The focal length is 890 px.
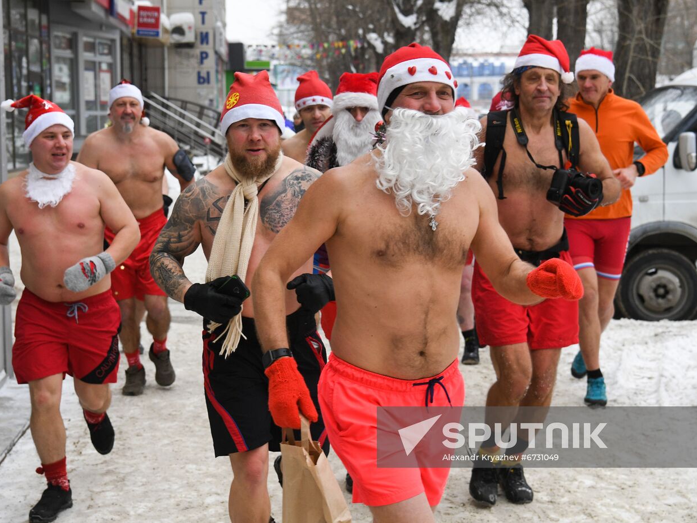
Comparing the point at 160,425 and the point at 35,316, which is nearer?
the point at 35,316

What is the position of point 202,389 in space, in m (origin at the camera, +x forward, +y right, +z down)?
(6.71, -1.10, 0.96)

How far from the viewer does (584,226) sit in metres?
6.09

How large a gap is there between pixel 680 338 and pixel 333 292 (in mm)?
4667

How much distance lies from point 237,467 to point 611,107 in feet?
13.7

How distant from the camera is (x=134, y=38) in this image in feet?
105

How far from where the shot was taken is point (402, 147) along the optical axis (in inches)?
117

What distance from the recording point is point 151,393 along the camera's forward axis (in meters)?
6.57

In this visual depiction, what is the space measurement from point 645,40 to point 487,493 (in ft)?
34.7

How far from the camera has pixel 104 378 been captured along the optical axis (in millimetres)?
4687

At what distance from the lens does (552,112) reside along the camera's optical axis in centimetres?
482

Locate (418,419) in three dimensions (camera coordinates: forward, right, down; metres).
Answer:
(3.00, 0.24, 0.53)

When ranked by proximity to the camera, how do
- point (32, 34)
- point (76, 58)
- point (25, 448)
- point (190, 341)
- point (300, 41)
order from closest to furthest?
point (25, 448) < point (190, 341) < point (32, 34) < point (76, 58) < point (300, 41)

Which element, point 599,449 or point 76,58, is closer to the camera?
point 599,449

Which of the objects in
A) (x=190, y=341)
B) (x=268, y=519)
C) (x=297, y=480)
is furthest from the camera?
(x=190, y=341)

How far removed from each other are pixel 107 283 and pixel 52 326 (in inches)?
15.5

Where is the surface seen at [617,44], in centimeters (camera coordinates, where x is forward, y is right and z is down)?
(1534, 464, -374)

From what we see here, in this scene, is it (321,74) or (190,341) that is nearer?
(190,341)

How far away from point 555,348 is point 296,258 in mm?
2092

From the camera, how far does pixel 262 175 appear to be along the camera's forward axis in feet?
12.4

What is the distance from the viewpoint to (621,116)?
21.0 feet

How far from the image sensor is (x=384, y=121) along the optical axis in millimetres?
3314

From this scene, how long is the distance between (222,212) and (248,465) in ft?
3.44
